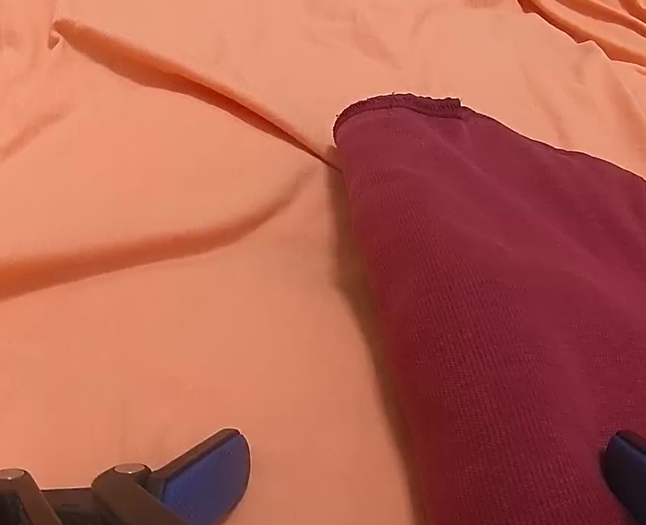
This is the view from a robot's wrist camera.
Q1. How far does the orange bed at (125, 92) lie from the point of view of this shot? A rough figure will do. Reply in plain English.
A1. In camera coordinates, the orange bed at (125, 92) has a depth of 11 inches.

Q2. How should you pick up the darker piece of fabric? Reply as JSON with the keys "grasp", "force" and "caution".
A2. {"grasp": "pinch the layers together at an edge", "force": "gentle but firm", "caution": "avoid pinching the sheet underneath"}

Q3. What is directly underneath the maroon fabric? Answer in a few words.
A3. an orange sheet

Q4. Tell me the distance from the camera to the point at (266, 64). A rough figure will do. Reply in plain English.
A4. The point at (266, 64) sits 13 inches from the camera.

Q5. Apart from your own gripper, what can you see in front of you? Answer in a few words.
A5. a folded maroon cloth and a wrinkled orange sheet

